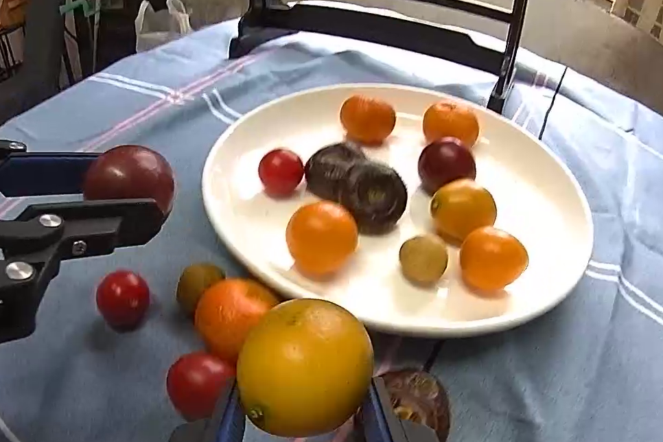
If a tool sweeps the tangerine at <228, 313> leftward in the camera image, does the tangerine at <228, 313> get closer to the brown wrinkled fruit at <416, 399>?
no
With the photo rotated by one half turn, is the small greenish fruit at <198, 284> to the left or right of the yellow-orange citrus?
right
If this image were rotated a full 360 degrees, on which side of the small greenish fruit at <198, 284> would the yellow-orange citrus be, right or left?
right
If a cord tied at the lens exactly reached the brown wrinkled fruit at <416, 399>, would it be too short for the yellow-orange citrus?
no
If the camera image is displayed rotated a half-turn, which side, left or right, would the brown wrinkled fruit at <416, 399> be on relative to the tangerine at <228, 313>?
left
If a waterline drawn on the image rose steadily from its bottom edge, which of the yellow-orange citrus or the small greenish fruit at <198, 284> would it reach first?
the yellow-orange citrus
